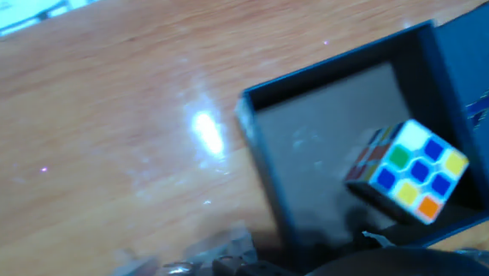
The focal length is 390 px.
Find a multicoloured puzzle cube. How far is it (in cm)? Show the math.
Location: (408, 168)
Edges: (368, 144), (450, 195)
Apparent span = √((450 - 368)² + (195 - 144)²) = 97 px
Actual span ≈ 7.4 cm
Depth = focal length × actual span / apparent span = 390 × 7.4 / 97 = 29.8 cm
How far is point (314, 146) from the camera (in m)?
0.34
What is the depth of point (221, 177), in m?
0.33
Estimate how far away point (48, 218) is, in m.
0.32
